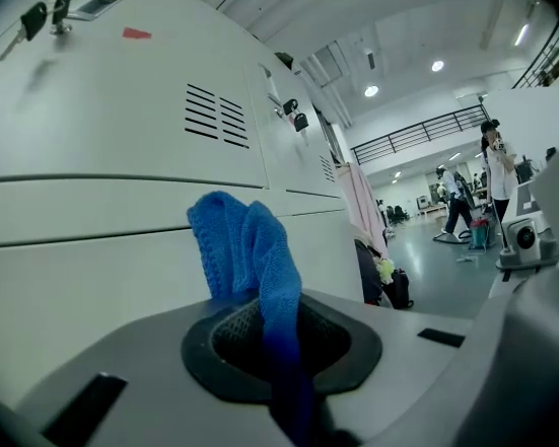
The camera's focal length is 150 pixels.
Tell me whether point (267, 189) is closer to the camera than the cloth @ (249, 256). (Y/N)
N
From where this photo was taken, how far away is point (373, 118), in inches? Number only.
169.8
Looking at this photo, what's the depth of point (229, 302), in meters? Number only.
0.079
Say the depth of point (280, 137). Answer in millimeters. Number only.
204
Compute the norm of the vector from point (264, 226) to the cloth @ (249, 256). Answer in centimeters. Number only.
2.2
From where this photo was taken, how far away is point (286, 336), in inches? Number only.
3.2
